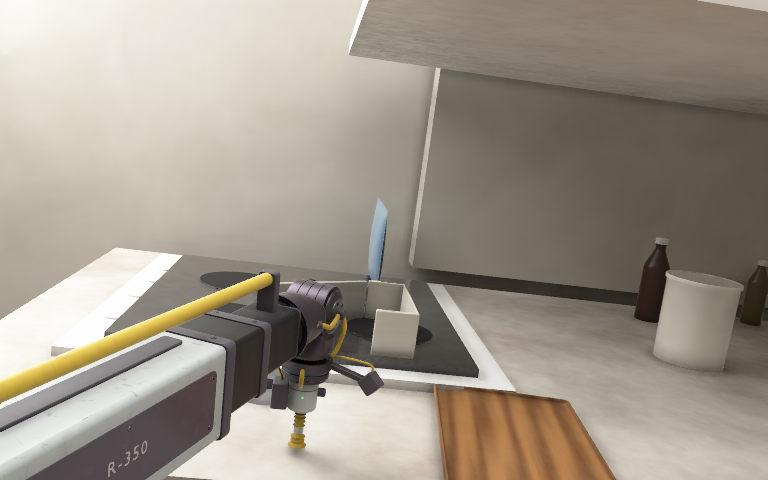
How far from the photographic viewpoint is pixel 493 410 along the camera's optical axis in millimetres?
1195

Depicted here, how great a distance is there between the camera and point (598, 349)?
5.519ft

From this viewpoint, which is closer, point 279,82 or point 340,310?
point 340,310

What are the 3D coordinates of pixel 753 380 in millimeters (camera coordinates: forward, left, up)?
(1599, -827, -314)

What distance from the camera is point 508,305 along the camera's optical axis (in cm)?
200.9

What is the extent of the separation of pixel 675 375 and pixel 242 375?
1.165 m

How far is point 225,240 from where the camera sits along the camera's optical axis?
220.5cm

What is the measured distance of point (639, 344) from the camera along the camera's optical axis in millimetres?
1777

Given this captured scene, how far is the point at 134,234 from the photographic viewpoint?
85.81 inches

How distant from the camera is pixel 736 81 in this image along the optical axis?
1438 mm

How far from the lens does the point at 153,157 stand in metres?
2.145

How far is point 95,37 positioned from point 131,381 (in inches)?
70.53

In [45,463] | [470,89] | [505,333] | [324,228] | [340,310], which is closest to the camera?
[45,463]

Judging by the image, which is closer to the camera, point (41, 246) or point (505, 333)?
point (505, 333)

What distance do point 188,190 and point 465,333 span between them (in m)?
1.028

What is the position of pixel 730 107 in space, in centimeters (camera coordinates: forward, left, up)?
(204.6, -99.2, 37.9)

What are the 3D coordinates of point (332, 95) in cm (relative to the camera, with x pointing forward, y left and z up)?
(215.7, 15.5, 43.6)

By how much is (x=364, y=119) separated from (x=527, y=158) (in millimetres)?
505

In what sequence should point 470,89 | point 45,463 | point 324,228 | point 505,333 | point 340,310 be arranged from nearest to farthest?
point 45,463 < point 340,310 < point 505,333 < point 470,89 < point 324,228

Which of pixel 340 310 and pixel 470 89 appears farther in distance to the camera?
pixel 470 89

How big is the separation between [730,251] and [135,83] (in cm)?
188.9

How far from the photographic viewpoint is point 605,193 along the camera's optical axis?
85.57 inches

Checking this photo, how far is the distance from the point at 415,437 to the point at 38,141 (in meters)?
1.603
